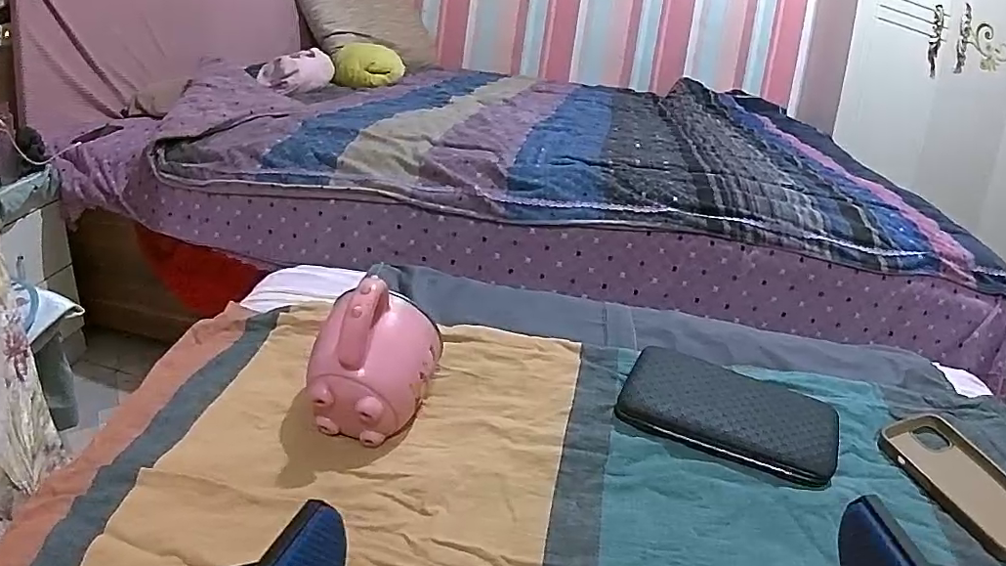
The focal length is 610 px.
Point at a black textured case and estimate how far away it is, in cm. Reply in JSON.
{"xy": [678, 396], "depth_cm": 40.1}
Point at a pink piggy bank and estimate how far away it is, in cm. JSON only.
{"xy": [374, 352], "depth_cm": 32.2}
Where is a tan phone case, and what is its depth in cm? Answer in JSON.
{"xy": [928, 449], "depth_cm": 40.6}
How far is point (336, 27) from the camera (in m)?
2.029
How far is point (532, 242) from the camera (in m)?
0.940
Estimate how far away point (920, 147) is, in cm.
206.5
